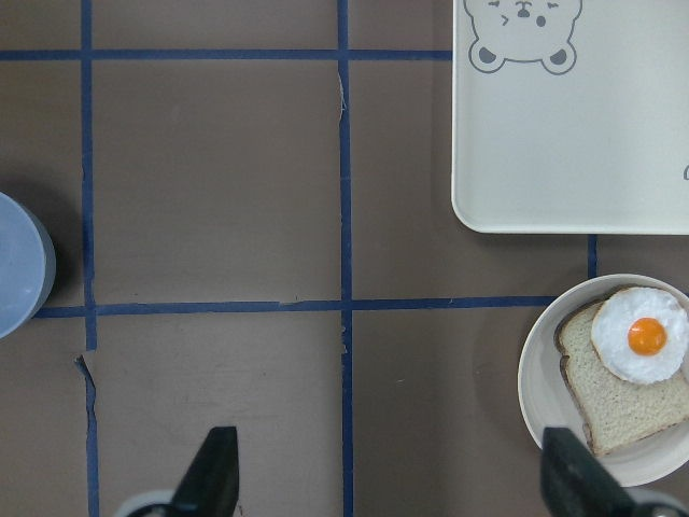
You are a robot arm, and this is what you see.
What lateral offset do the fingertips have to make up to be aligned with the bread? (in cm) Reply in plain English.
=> For the bread: 24.4 cm right.
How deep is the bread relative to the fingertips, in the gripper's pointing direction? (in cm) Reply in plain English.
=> The bread is 29.9 cm ahead.
